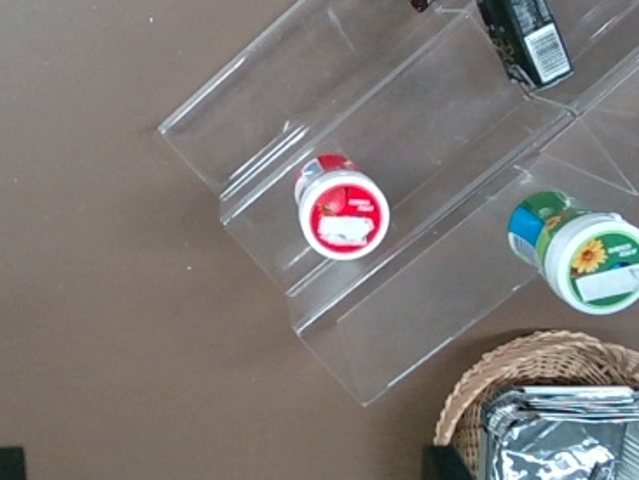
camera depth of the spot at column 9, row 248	580 millimeters.
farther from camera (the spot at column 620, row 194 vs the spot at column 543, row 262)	The spot at column 620, row 194.
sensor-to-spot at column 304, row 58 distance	553 millimeters.
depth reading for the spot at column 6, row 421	630 millimeters.
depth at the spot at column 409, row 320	555 millimeters.
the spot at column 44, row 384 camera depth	621 millimeters.
